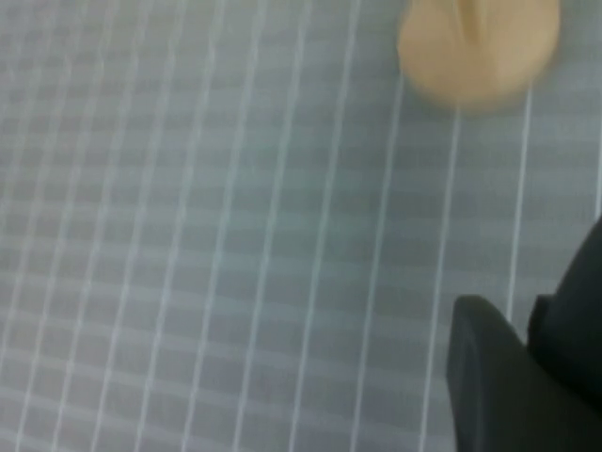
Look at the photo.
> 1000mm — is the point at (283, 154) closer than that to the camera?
yes
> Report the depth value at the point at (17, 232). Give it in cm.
Around 62.1cm.
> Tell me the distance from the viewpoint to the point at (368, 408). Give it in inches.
Maybe 15.6in.
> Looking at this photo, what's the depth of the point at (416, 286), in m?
Somewhere near 0.401m.
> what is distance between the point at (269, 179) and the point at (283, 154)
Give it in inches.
The distance is about 0.9in.
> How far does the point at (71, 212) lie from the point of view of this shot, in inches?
It's about 23.2in away.
